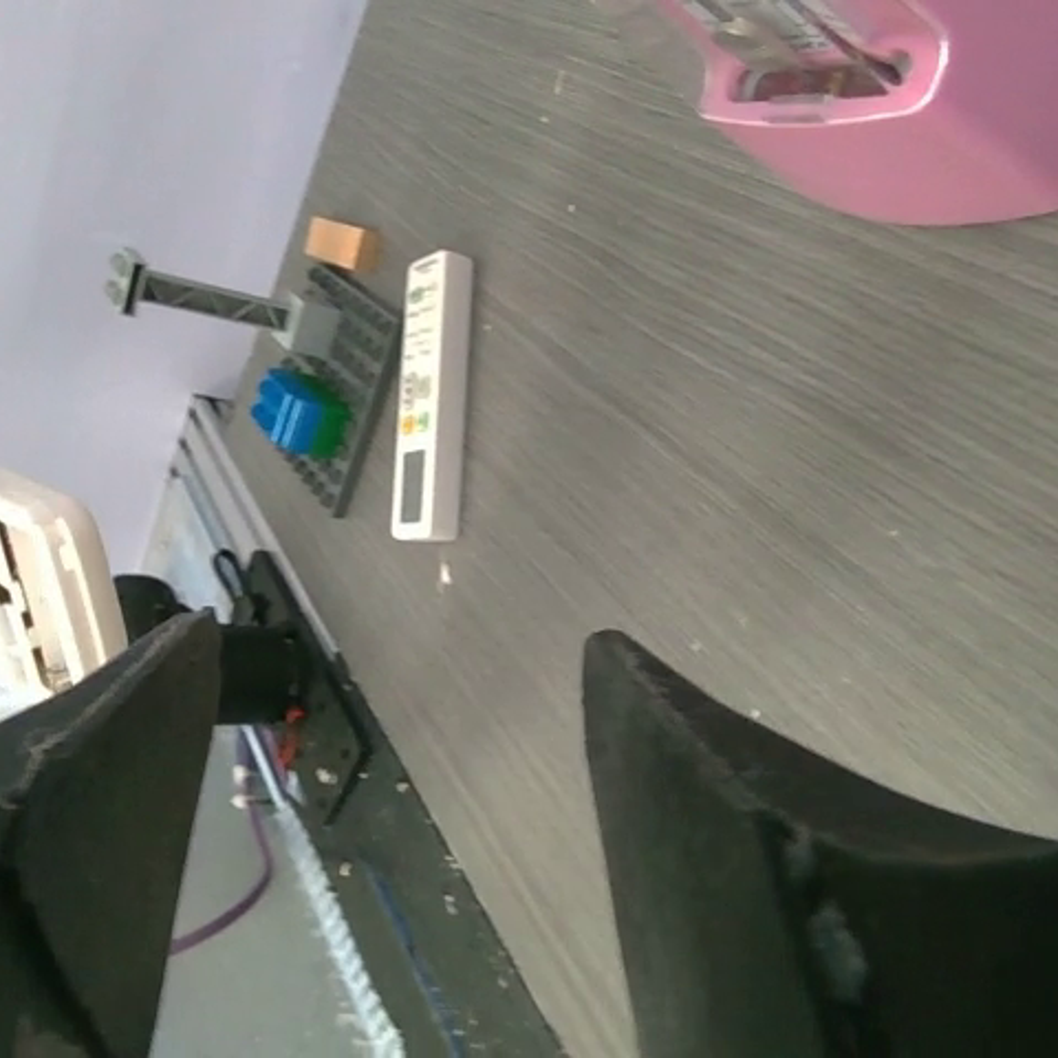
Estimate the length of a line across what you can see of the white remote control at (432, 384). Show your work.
Physical size: about 14.7 cm
Edge pixels: (423, 541), (441, 253)
Apparent size = sqrt((441 - 423)^2 + (541 - 253)^2) = 289 px
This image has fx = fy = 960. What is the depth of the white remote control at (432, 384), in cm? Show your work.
Distance from the camera = focal length * physical size / apparent size = 960 * 14.7 / 289 = 48.8 cm
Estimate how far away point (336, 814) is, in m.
0.557
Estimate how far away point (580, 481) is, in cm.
41.4
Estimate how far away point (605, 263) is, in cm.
41.2
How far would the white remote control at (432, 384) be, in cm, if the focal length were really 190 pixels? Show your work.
Distance from the camera = focal length * physical size / apparent size = 190 * 14.7 / 289 = 9.7 cm
